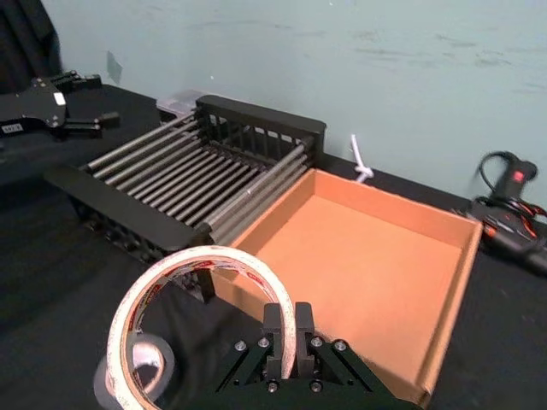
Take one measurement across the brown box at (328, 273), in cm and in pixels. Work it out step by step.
Actual span ≈ 20.6 cm
Edges: (234, 242), (455, 315)
Span in the image = √((455 − 234)² + (315 − 242)²) = 233 px
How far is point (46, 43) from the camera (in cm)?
92.0
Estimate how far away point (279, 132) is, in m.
0.449
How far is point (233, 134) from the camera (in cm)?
52.3
